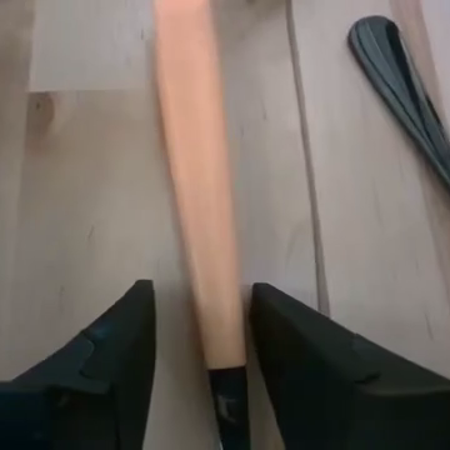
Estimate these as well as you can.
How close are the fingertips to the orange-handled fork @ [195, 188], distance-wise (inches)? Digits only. 1.2
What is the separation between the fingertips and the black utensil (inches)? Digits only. 3.3
